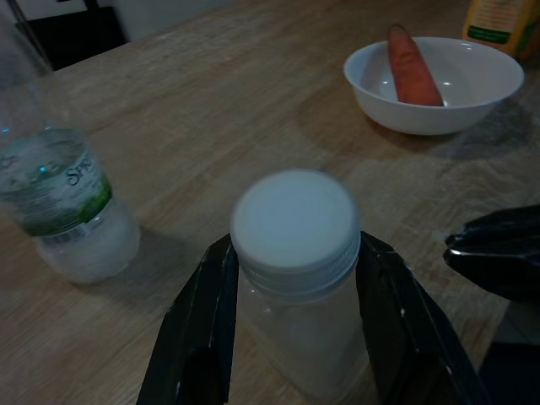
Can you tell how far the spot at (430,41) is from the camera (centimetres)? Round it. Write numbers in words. Thirty-eight centimetres
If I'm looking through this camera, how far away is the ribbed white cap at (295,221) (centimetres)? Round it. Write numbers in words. Nine centimetres
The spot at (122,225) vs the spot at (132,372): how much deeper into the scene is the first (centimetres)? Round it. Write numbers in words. Four centimetres
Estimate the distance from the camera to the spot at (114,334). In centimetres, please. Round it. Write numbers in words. Twenty-two centimetres
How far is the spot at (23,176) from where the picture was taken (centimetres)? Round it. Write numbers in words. Eighteen centimetres
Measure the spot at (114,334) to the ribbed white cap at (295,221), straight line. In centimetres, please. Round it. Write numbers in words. Nineteen centimetres
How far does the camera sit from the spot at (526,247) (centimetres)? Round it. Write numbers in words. Ten centimetres
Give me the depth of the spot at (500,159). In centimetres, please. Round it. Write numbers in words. Thirty centimetres
